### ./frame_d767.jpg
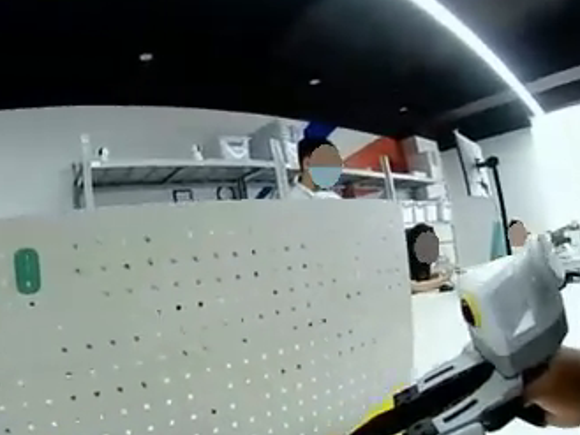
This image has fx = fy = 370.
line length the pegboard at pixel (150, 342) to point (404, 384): 0.46 meters
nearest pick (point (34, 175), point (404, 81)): Point (34, 175)
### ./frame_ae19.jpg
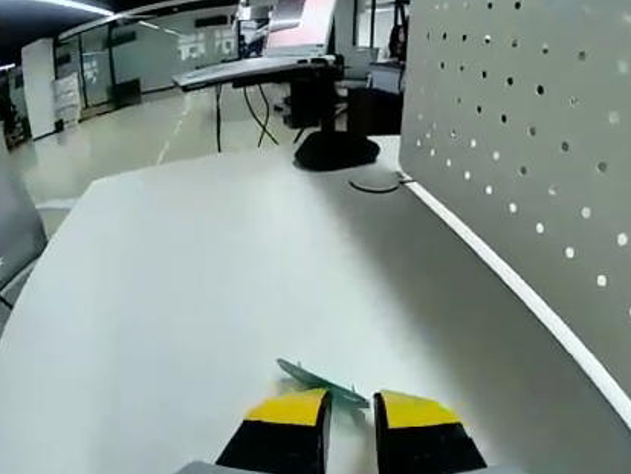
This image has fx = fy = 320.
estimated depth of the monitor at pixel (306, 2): 0.53 meters
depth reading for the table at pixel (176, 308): 0.18 meters
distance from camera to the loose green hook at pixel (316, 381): 0.13 meters
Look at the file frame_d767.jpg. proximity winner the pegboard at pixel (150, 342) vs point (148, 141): The pegboard at pixel (150, 342)
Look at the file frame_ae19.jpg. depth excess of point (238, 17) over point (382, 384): 4.60 meters
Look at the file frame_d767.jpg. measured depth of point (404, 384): 0.60 meters
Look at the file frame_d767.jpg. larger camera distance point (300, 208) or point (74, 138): Point (74, 138)
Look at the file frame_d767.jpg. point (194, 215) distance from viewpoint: 0.41 meters
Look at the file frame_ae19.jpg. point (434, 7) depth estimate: 0.20 meters
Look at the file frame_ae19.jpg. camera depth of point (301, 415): 0.08 meters
